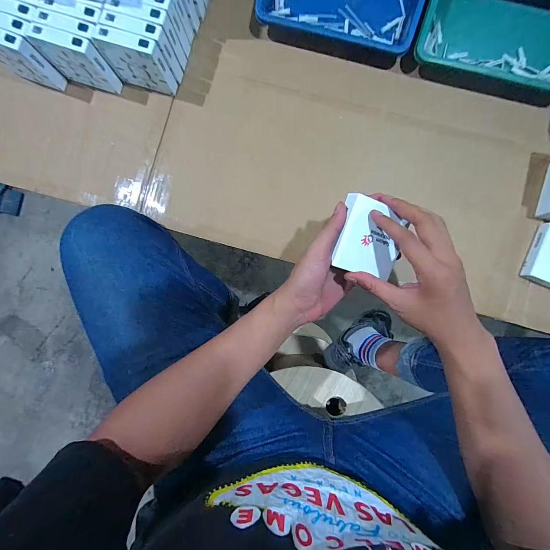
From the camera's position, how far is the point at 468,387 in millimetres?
303

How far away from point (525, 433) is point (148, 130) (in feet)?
2.067

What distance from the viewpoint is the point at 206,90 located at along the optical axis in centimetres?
46.2

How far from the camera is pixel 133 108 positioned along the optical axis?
0.469m

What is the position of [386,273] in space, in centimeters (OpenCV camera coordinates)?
(13.9, -0.2, 35.7)

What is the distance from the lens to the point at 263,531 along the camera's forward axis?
23.4 centimetres

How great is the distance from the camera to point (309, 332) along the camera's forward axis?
1.131 meters

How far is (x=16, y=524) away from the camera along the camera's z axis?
0.237m

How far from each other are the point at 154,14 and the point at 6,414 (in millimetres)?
1588

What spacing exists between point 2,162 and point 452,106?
2.374ft

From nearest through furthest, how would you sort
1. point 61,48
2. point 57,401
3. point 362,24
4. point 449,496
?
point 449,496 < point 61,48 < point 362,24 < point 57,401

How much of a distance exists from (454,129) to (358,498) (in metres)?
0.529

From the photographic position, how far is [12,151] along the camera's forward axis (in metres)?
0.466

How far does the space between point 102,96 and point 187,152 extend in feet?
0.550

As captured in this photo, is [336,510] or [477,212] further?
[477,212]

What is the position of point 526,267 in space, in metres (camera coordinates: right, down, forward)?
(0.379, -0.011, 0.431)

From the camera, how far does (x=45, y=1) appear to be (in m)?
0.394

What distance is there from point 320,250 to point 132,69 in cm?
40.3

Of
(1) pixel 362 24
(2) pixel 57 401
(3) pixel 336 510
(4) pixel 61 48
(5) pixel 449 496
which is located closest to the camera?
(3) pixel 336 510

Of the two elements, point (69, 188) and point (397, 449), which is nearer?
point (397, 449)

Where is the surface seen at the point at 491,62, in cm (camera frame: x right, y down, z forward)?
(32.9, -32.3, 43.4)

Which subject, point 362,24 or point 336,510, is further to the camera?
point 362,24

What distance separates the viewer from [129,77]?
1.497 feet
